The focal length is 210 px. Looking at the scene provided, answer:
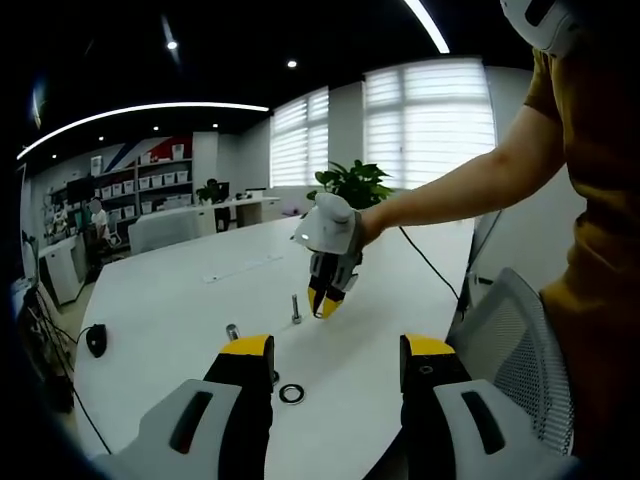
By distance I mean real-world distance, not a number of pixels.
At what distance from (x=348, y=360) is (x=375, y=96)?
3045mm

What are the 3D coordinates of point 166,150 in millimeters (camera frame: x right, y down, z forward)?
(-3652, -2119, 3333)

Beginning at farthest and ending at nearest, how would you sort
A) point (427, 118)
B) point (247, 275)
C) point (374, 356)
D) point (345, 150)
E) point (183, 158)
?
point (183, 158), point (345, 150), point (427, 118), point (247, 275), point (374, 356)

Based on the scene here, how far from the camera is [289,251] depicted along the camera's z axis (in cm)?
80.1

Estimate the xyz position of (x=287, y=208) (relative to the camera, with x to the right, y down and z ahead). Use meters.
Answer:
(-0.800, -0.695, 3.918)

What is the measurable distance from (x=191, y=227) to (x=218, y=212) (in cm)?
207.7

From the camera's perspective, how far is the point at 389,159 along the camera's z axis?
2.443m

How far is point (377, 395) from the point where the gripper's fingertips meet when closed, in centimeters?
19.1

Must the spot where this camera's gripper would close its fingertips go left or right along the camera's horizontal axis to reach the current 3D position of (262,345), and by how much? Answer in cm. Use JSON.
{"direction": "left", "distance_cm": 3.7}

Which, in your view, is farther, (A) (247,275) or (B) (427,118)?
(B) (427,118)

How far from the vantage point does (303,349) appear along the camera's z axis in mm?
319

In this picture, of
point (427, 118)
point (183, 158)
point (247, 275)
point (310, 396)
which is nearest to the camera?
point (310, 396)

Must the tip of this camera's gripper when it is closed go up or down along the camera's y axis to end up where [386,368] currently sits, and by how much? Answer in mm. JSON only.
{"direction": "down", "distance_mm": 128}

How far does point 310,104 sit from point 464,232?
3.329m

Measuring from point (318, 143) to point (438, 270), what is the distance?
125.28 inches

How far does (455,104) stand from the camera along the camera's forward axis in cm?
168.6

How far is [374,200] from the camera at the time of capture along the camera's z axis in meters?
1.022

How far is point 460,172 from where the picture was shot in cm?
24.8

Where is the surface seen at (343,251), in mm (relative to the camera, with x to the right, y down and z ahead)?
(18, 8, 279)

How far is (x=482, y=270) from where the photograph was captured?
1832mm

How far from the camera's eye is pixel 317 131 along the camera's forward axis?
124.80 inches

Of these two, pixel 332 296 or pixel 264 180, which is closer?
pixel 332 296

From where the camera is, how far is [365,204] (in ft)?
3.313

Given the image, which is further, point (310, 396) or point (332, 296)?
point (332, 296)

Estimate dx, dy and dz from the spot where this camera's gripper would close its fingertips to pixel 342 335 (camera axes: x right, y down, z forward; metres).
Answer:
(0.019, 0.103, 0.240)

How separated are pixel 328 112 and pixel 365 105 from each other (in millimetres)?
656

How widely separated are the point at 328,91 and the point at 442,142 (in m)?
1.990
